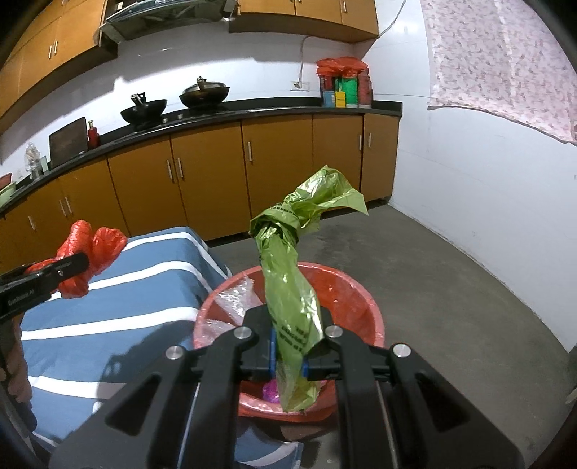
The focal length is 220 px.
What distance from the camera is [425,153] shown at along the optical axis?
122.7 cm

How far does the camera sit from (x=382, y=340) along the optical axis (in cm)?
25.5

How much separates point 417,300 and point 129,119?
72.33 inches

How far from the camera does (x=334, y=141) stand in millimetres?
1260

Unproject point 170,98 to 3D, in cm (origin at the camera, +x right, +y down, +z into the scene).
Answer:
(-84.2, -98.9, 120.7)

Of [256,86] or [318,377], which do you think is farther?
[256,86]

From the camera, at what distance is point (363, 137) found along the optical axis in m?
1.312

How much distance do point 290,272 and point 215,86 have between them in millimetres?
1319

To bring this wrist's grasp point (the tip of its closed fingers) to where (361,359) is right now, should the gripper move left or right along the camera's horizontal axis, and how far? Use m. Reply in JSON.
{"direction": "right", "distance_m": 0.024}

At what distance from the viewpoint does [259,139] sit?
1.104 metres

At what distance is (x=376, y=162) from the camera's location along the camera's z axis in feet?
4.746

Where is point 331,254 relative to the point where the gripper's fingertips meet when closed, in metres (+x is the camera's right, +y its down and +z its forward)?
(0.244, 0.069, 1.094)

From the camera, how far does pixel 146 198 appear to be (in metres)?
1.017

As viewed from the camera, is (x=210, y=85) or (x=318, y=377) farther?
(x=210, y=85)

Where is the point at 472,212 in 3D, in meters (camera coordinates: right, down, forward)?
(1.134, -0.142, 0.997)

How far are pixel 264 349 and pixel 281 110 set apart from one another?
121.0 centimetres

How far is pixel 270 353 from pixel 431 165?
1.592m

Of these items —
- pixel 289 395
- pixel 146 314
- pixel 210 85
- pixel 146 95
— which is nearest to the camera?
pixel 289 395

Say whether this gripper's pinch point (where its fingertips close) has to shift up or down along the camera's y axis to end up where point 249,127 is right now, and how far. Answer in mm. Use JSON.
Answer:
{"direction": "up", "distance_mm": 604}

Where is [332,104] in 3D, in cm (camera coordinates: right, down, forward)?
(34.8, -100.9, 147.3)

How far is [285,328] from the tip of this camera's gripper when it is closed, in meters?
0.047

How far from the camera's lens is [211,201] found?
3.860ft

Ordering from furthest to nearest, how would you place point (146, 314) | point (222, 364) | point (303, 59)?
point (303, 59)
point (146, 314)
point (222, 364)

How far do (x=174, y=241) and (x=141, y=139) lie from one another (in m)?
0.758

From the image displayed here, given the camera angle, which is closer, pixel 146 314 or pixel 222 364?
pixel 222 364

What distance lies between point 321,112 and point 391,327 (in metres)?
1.170

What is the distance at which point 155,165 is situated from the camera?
3.139 ft
